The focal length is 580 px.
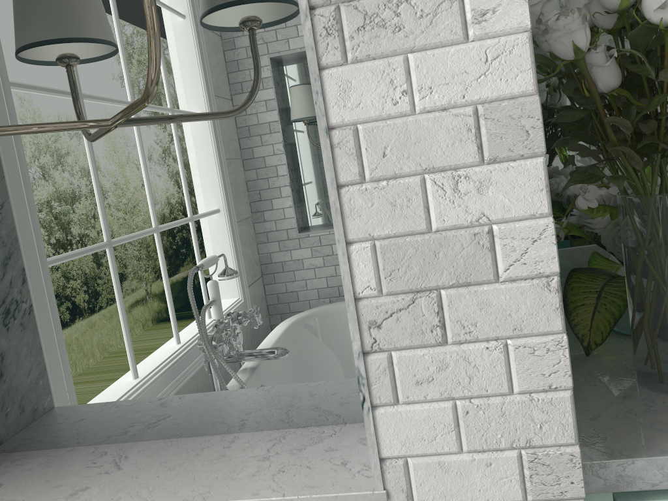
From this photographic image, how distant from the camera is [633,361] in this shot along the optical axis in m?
1.01

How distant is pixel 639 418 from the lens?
82 centimetres

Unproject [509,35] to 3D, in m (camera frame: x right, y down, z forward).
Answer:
(0.19, -0.20, 0.62)

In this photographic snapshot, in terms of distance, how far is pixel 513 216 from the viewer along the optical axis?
2.10ft

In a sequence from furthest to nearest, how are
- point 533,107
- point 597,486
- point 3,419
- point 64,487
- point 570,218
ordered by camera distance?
point 570,218
point 3,419
point 64,487
point 597,486
point 533,107

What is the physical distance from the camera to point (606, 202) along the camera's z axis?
1.11m

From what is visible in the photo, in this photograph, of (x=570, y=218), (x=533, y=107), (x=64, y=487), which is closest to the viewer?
(x=533, y=107)

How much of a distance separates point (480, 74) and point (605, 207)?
1.84ft

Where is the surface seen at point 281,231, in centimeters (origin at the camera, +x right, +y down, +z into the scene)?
(-8, 1, 87)

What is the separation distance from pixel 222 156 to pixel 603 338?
0.72m

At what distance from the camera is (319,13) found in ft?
2.10

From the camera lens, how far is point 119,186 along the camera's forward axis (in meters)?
0.90

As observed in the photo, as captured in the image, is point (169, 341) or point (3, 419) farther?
point (3, 419)

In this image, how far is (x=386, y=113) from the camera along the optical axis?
645 mm

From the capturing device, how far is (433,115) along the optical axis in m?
0.64

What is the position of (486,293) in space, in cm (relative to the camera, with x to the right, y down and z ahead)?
(17, 8, 66)

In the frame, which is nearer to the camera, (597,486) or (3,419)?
(597,486)

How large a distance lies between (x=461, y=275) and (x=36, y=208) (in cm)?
68

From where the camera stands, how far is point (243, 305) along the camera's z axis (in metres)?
0.89

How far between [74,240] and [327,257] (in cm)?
41

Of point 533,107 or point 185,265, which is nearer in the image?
point 533,107

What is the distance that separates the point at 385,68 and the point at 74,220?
22.3 inches

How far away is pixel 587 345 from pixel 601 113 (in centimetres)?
45
